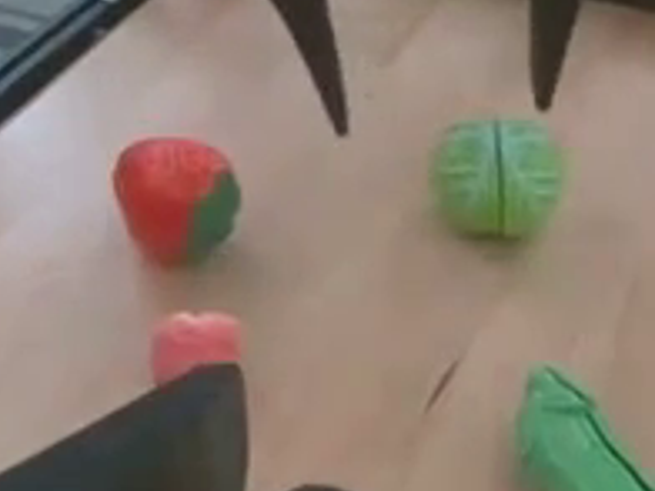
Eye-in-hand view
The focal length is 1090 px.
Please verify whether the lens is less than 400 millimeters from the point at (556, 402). Yes.
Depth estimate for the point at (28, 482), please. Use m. Along the camera's viewing axis, the point at (28, 482) is 0.080 meters out.
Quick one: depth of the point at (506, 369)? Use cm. From the lens, the point at (506, 369) is about 37.7 centimeters away.
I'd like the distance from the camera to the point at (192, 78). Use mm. The distance from the camera to the point at (192, 78) is 523 millimeters.
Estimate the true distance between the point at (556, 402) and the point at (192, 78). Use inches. In the real scene, the point at (556, 402) and the point at (192, 78) are separated by 10.5 inches, point to point.
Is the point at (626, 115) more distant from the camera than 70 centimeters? No.
